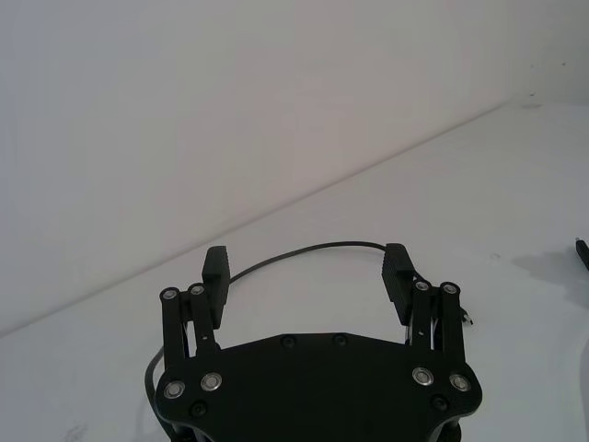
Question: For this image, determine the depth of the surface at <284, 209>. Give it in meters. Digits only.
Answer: 0.523

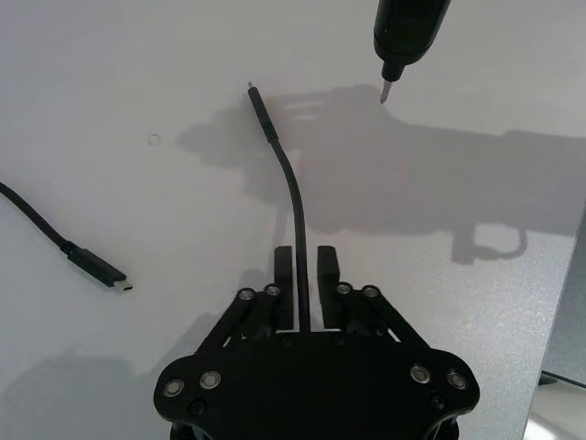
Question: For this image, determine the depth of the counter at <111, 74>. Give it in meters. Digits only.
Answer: 0.240

